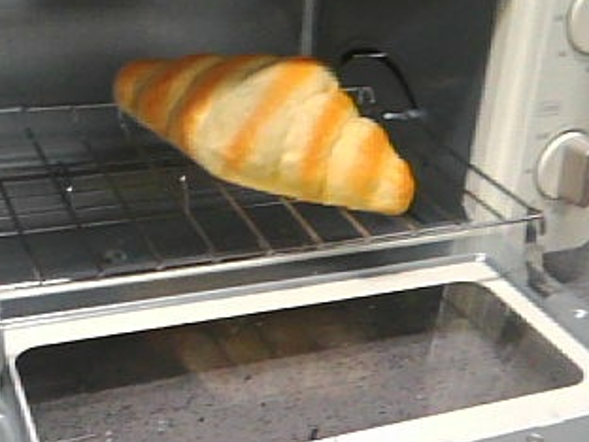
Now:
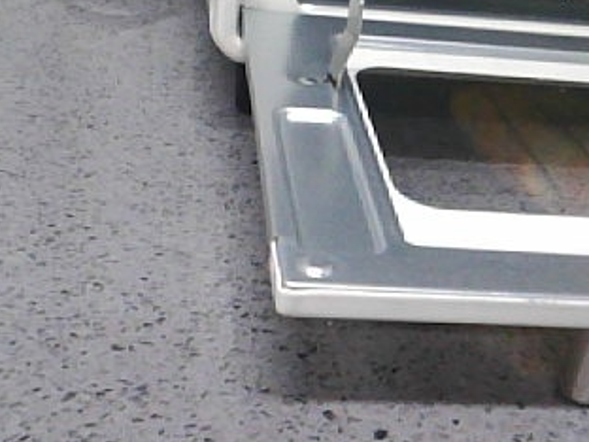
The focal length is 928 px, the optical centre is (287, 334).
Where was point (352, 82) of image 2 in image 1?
[11, 371]
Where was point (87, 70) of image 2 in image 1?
out of view
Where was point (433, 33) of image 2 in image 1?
[75, 300]
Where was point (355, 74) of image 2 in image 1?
[14, 360]
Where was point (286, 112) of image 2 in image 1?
out of view
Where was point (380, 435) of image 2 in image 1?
out of view
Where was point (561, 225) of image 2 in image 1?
out of view
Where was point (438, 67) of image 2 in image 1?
[82, 334]
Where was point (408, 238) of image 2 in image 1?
out of view
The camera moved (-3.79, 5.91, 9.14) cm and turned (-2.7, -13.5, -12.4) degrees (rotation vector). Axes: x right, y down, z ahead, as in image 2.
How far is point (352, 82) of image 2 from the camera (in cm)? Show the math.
Same point in image 1: (11, 371)
Lens distortion: small
Corrected for the turn = (11, 371) rotated by (2.7, 13.5, 12.4) degrees = (239, 292)
Disparity in y = 292 − 82 = 210 px
Pixels from centre = 292 − 334 = -42 px
Depth = (focal length × move down − pixels from centre × move ahead) ÷ disparity = (928 × 5.91 − (-42) × 9.14) ÷ 210 = (5484.48 − (-383.88)) ÷ 210 = 5868.36 ÷ 210 = 27.9 cm
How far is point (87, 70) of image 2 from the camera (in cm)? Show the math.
Same point in image 1: out of view, so can't triangulate
Depth ≈ 37.1 cm
